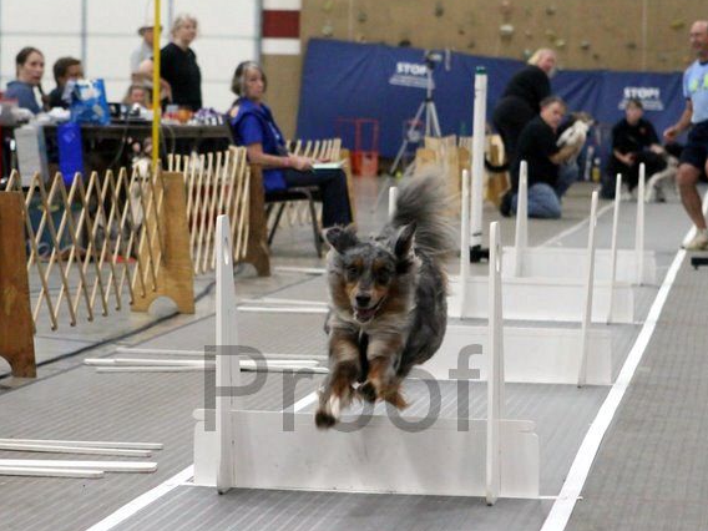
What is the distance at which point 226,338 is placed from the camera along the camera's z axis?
8513 millimetres

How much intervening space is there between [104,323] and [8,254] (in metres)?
3.08

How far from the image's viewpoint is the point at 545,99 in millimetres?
28612

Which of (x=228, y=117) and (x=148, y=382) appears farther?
(x=228, y=117)

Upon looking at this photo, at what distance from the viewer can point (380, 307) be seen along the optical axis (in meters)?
8.70

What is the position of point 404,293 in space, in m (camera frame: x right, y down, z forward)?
(0.15, 0.08, 8.81)

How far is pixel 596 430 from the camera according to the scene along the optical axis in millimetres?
10190

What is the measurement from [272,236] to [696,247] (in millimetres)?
3276

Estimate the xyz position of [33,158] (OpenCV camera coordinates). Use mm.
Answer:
(-2050, -681, 19118)

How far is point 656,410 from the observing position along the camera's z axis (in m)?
10.9

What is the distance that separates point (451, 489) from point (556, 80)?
3718 centimetres

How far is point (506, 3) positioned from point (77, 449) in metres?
36.8

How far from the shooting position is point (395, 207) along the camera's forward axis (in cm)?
1019

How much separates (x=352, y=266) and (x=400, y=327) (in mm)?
241

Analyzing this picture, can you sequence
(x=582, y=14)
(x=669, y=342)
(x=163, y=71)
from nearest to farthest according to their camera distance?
(x=669, y=342) → (x=163, y=71) → (x=582, y=14)

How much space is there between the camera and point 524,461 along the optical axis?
8.27m

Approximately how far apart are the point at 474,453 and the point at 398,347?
0.57 m

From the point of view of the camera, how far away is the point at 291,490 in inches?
335

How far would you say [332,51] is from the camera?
4633 centimetres

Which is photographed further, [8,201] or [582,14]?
[582,14]

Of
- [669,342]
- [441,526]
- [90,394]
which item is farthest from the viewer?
[669,342]

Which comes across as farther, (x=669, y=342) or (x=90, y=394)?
(x=669, y=342)

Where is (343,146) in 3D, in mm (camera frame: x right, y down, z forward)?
(-162, -1822, 45852)
